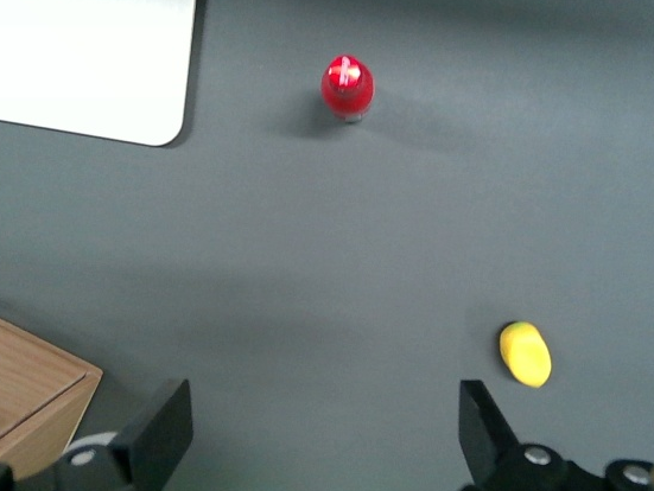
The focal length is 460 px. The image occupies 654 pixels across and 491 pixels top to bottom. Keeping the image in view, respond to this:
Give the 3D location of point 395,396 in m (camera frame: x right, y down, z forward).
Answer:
(0.092, 0.201, 0.610)

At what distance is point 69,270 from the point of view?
607 millimetres

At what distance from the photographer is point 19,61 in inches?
22.23

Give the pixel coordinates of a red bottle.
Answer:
(348, 88)

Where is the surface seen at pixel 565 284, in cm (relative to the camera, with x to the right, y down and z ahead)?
(30.6, 5.0, 57.1)

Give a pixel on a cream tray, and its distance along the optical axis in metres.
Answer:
(70,42), 0.557 metres

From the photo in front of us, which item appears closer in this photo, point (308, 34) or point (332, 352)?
point (308, 34)

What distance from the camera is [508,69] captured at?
532 mm

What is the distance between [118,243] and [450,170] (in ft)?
1.42

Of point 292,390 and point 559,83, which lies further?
point 292,390

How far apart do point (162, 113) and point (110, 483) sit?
1.794 ft

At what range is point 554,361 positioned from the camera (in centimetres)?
58.8

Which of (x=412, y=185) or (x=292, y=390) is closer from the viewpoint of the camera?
(x=412, y=185)

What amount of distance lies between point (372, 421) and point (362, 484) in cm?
9.5

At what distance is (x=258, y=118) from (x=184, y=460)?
47.2 cm

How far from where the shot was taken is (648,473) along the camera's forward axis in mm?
86

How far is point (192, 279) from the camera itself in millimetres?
599

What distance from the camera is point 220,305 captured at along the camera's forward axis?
1.978 feet

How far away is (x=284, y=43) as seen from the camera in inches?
21.37

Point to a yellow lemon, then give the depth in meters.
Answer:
(525, 355), 0.538 meters
